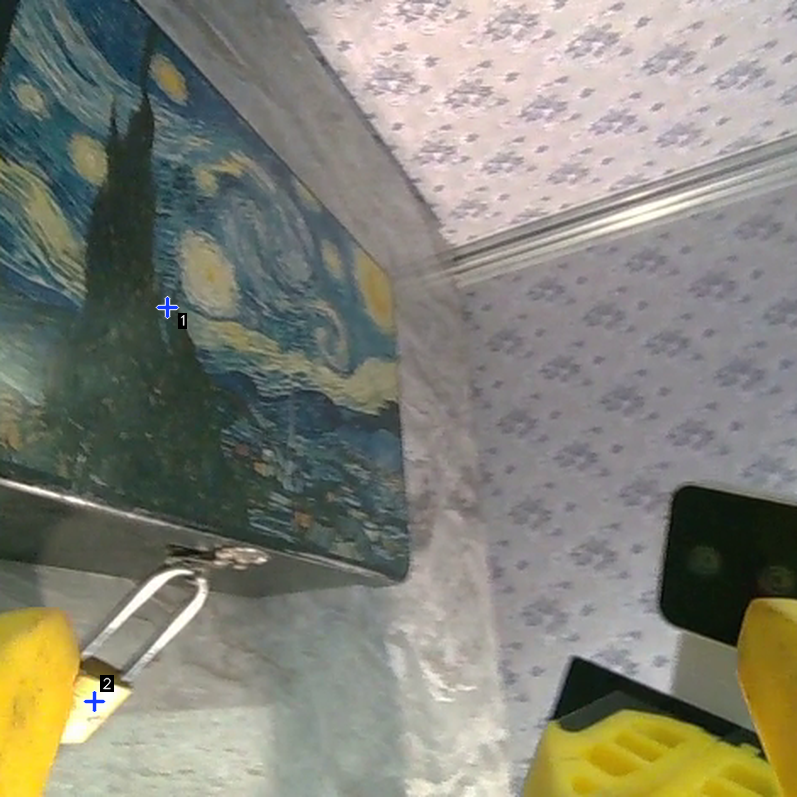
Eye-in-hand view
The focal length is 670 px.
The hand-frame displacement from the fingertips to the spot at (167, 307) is 74 mm to the left, 5 mm up and 131 mm forward.
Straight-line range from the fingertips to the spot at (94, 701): 182 mm.
